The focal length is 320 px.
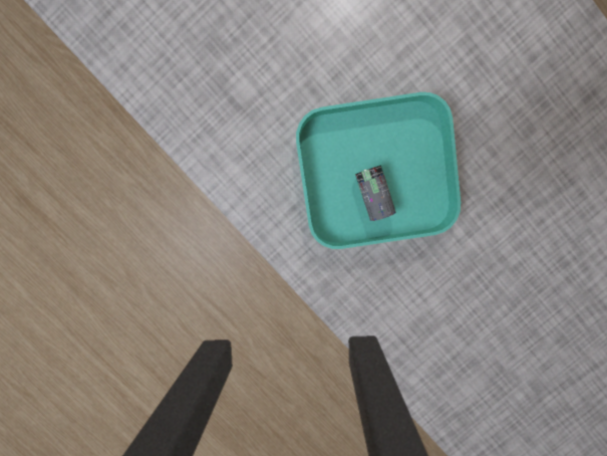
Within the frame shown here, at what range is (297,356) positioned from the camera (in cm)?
126.9

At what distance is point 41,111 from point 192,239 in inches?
27.37

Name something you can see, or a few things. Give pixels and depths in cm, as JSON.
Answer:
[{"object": "battery", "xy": [375, 193], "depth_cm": 37.1}, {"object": "tray", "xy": [403, 156], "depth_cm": 39.7}]

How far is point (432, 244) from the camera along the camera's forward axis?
0.412 metres

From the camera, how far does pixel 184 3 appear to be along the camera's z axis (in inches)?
15.16

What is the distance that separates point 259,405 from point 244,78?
1.276 m

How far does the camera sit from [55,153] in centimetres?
119.7

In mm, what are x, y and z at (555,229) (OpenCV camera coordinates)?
(331, 2, 406)

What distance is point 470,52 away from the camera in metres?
0.383

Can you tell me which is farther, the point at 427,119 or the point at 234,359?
the point at 234,359

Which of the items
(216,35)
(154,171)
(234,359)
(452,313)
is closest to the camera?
(216,35)

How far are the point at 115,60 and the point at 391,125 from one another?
0.345m

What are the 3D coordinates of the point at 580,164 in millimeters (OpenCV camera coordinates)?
(356, -81, 395)

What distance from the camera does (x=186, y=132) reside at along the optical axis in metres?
0.403

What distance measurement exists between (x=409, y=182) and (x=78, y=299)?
1357mm

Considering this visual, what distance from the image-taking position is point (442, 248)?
41.2cm

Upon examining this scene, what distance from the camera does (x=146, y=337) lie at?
1.274 m

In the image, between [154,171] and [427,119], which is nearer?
[427,119]
